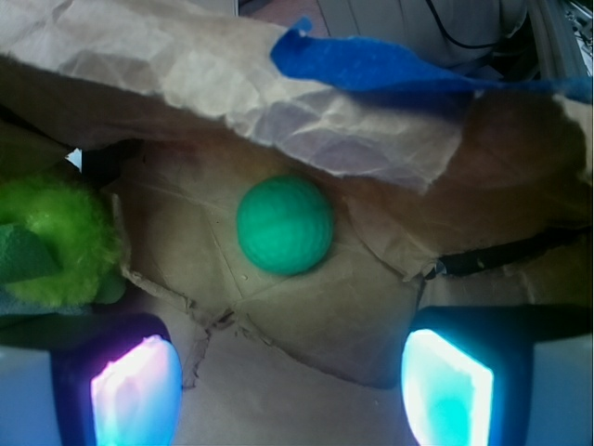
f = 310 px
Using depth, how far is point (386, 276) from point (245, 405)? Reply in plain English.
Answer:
Around 8.0 cm, point to point.
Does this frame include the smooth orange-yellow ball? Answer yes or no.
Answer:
No
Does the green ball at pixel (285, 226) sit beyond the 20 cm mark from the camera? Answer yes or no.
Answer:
No
